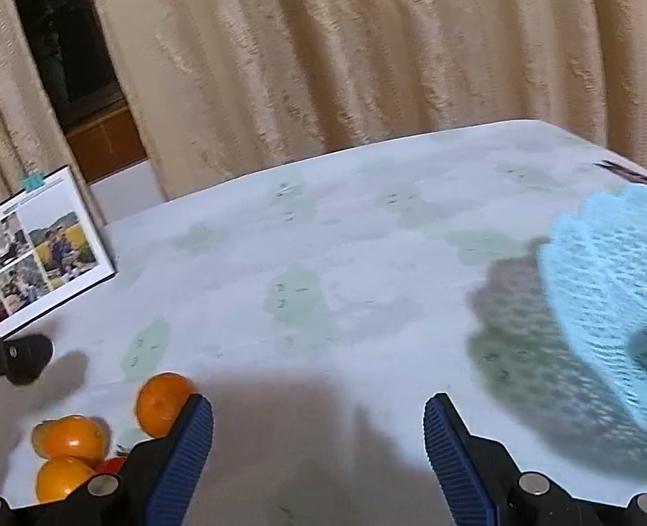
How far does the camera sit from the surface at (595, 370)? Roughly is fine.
~14 cm
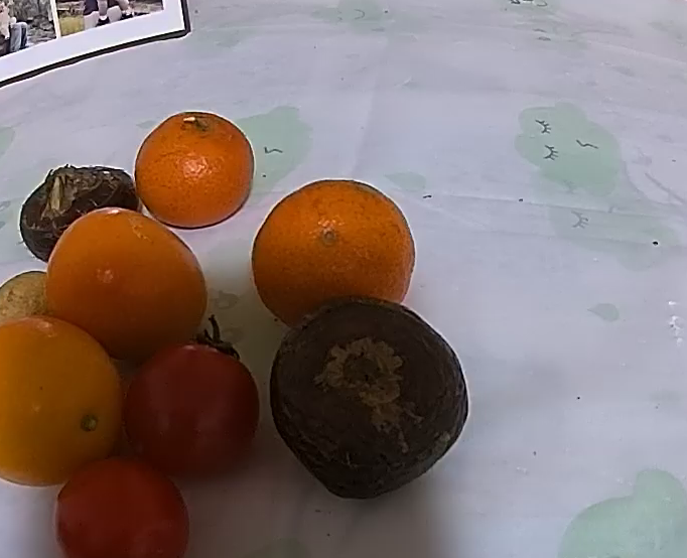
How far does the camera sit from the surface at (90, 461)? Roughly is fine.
~11 cm
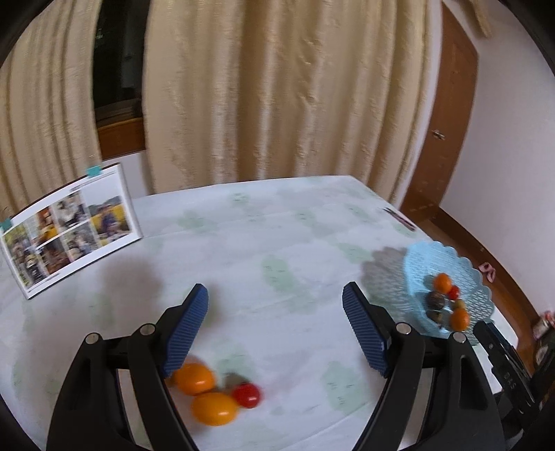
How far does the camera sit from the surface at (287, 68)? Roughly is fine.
~56 cm
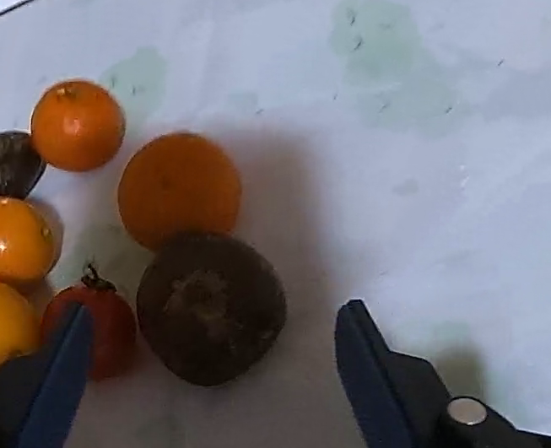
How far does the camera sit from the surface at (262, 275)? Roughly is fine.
~14 cm
